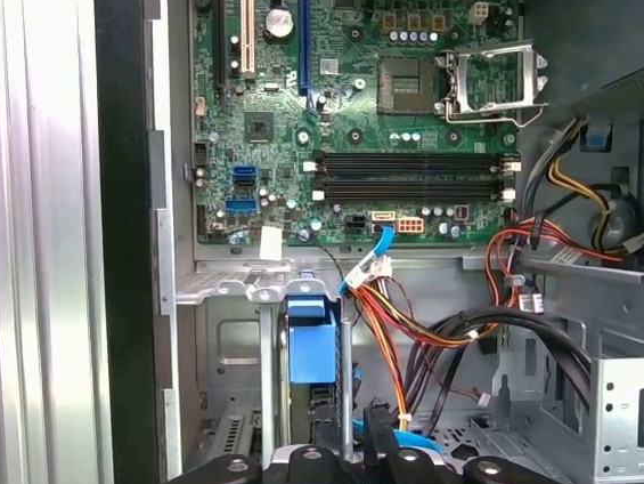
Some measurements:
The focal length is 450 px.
Input: What's the z-distance of pixel (397, 227) from the camera? Roughly is fine.
Output: 341 mm
Input: What's the z-distance of pixel (275, 279) from the camera? Roughly is fine.
Output: 234 mm
Input: What's the z-distance of pixel (443, 445) from the camera? Roughly is fine.
Output: 336 mm
